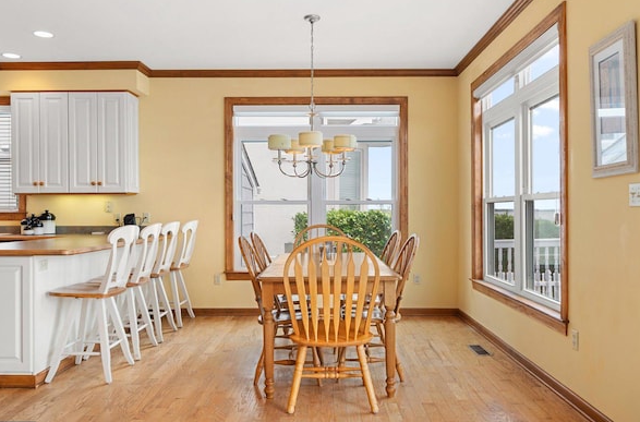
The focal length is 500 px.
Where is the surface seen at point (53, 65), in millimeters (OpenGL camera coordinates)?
(-2711, 1478, -5078)

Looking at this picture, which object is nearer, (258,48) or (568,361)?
(568,361)

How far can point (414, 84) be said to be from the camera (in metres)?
5.40

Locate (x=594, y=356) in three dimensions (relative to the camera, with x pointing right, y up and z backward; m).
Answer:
(1.43, -0.75, -2.63)

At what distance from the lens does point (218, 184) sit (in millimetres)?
5390

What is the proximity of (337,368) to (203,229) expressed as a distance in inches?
118

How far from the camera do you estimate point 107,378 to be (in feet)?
10.4

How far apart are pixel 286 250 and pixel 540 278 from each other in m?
2.79

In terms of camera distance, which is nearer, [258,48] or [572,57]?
[572,57]

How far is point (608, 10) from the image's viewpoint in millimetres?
2504

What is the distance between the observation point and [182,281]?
5042mm

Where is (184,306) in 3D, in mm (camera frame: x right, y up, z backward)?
(-1456, -1033, -5366)

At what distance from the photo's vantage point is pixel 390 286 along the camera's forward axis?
113 inches

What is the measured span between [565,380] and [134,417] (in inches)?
95.9

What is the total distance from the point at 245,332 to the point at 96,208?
88.2 inches

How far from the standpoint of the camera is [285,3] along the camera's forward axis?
12.0ft

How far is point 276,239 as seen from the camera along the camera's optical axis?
221 inches

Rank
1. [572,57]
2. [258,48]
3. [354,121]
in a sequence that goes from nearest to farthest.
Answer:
[572,57], [258,48], [354,121]

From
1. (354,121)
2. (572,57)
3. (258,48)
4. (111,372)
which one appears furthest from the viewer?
(354,121)

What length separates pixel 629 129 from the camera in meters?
2.29

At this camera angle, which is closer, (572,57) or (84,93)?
(572,57)

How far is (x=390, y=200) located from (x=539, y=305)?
2.37 metres

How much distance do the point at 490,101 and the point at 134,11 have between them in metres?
3.12
